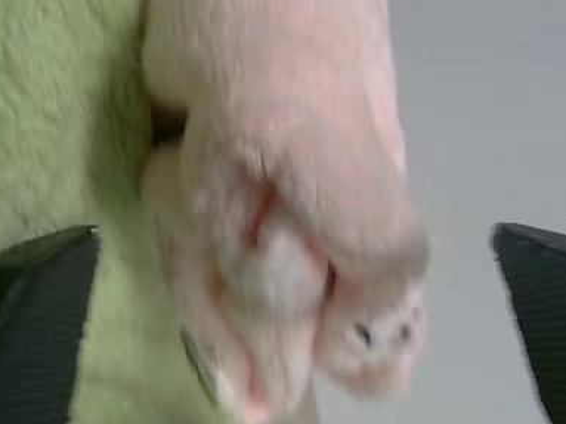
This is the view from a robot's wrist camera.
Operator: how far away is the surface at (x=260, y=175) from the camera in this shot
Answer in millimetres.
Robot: 85 mm
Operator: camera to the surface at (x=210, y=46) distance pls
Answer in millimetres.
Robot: 98 mm
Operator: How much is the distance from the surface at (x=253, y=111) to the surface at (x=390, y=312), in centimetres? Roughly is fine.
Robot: 4 cm
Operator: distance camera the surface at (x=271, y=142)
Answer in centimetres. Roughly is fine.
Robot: 8 cm
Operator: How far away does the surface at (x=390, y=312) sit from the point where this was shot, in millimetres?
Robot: 96 mm
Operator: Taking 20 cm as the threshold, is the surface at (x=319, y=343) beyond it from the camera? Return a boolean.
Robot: False
